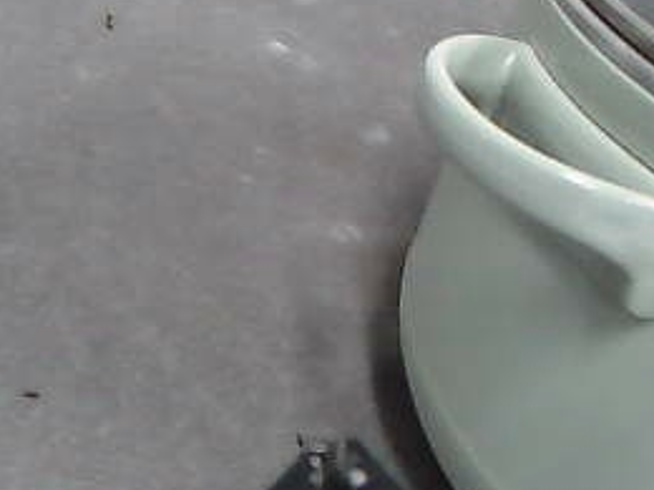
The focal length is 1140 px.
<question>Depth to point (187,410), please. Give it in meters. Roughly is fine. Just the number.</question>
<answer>0.31</answer>
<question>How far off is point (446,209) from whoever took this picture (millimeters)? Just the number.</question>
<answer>305</answer>
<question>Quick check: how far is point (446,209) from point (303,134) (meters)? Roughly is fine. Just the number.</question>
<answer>0.16</answer>
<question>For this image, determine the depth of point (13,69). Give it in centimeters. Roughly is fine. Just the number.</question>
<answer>45</answer>
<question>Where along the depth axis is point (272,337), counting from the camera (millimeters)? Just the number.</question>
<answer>344</answer>
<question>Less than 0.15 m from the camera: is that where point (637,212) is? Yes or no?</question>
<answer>no</answer>
